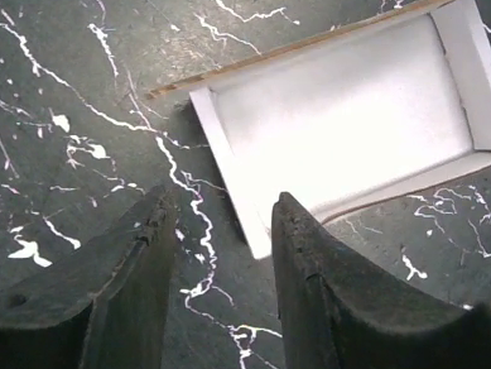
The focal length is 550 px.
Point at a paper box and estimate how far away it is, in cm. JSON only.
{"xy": [371, 115], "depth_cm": 26.5}
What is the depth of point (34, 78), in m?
0.256
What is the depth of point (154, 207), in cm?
12.2
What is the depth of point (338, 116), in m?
0.264
